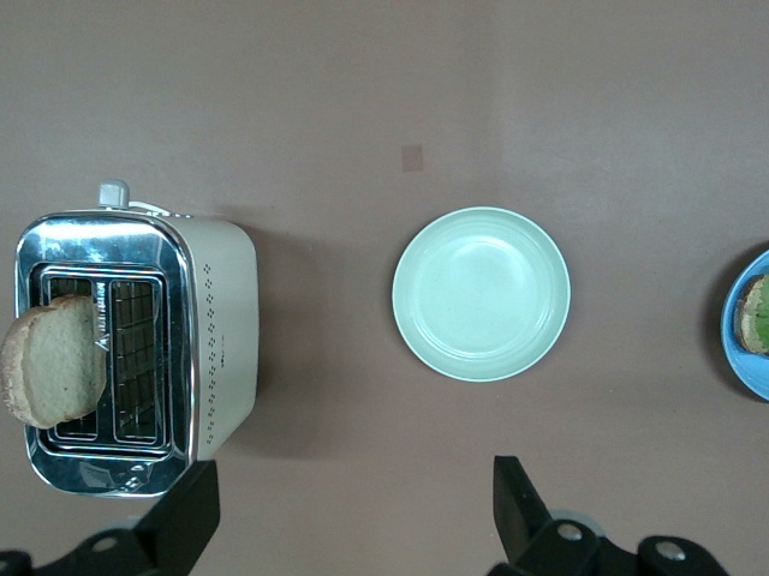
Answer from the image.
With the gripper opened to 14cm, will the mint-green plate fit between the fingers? Nope.
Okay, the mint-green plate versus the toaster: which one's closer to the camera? The toaster.
